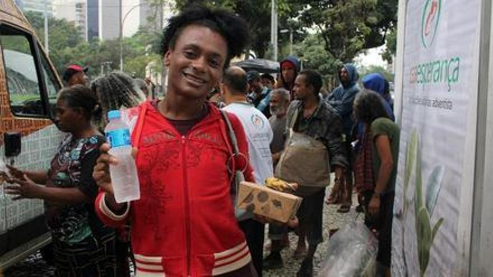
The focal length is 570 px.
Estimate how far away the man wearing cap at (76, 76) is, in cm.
674.2
